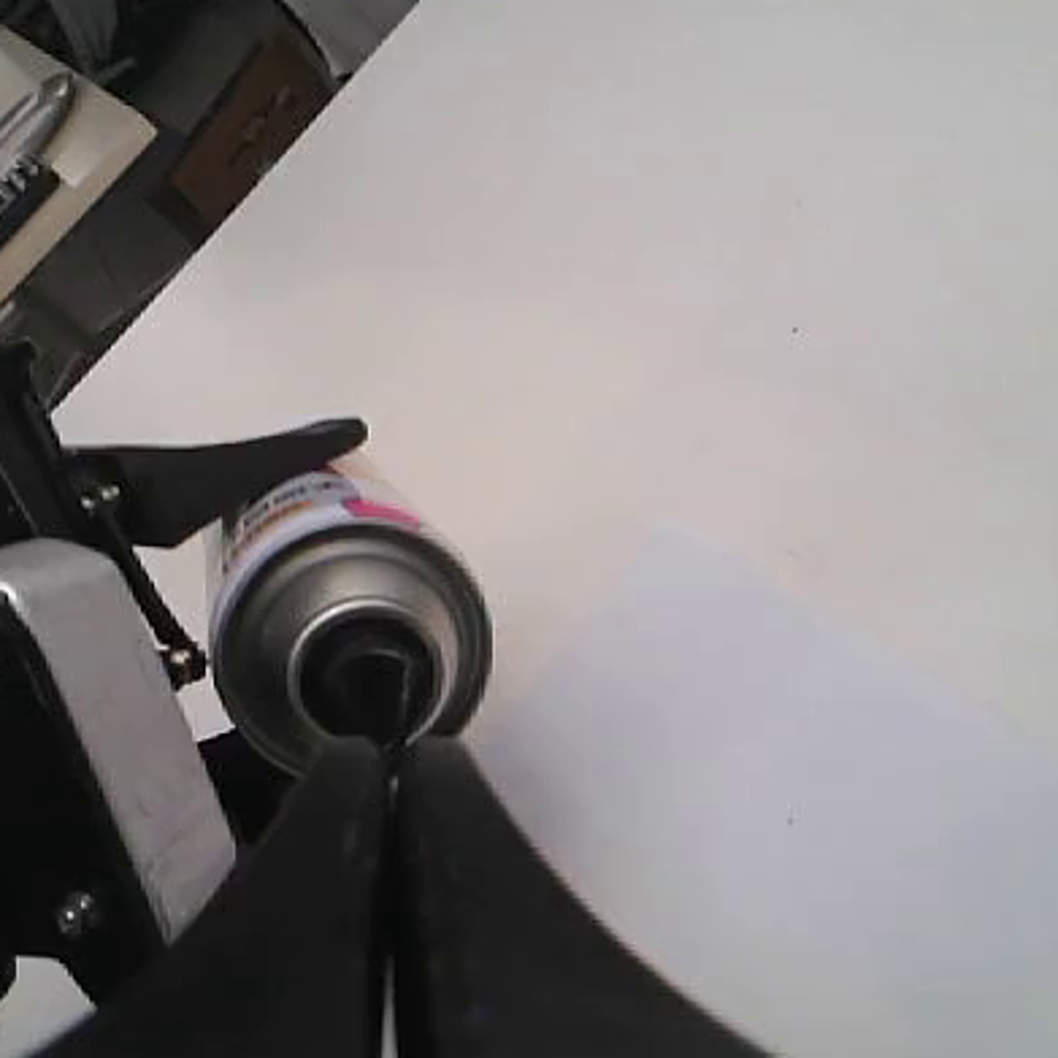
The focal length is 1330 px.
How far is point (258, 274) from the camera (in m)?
0.880
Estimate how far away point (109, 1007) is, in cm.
7.2
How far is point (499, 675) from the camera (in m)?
0.491
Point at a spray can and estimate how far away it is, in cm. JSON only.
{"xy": [350, 626], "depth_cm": 26.7}
